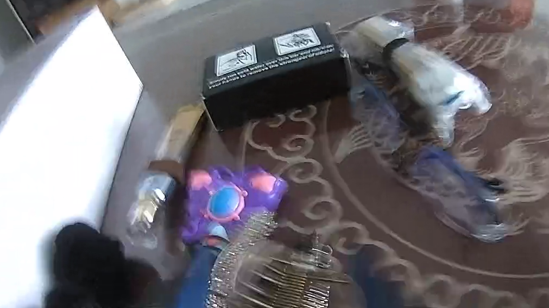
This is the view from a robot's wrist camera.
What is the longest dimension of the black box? about 9.9 cm
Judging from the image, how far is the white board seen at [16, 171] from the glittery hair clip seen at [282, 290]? about 16.3 cm
